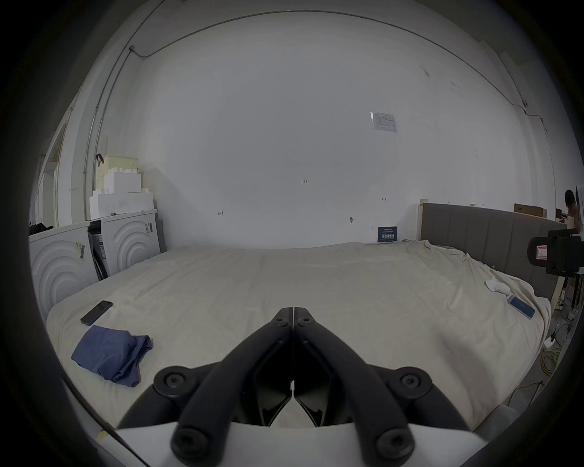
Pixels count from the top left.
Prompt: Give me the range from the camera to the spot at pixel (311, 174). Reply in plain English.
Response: 46.7 inches or so.

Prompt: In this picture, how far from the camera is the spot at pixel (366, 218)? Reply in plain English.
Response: About 48.3 inches.

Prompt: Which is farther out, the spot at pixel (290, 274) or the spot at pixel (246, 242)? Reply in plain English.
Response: Farther: the spot at pixel (246, 242)

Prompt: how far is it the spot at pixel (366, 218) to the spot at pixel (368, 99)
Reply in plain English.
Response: The distance is about 39.5 inches.

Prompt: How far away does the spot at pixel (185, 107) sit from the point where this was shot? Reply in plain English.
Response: Its depth is about 42.7 inches.

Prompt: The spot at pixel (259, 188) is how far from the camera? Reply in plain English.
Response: 48.0 inches or so.

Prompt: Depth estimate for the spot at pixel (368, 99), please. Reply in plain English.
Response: 40.8 inches from the camera.

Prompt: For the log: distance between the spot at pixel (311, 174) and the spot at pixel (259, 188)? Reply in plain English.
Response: It comes to 15.3 inches.

